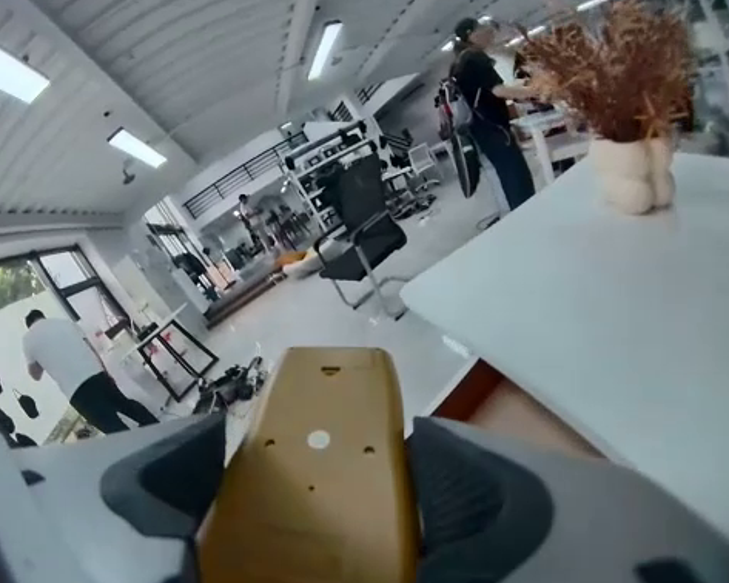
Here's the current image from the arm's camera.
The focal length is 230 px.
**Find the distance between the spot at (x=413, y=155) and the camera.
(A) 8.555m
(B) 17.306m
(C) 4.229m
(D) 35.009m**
(C) 4.229m

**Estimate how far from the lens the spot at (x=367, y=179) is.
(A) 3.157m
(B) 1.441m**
(B) 1.441m

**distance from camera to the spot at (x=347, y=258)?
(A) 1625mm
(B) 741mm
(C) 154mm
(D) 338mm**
(A) 1625mm

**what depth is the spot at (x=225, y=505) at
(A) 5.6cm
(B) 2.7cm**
(A) 5.6cm

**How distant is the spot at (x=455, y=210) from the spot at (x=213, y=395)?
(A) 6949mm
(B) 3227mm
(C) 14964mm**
(B) 3227mm

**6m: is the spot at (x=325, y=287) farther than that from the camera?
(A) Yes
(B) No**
(B) No

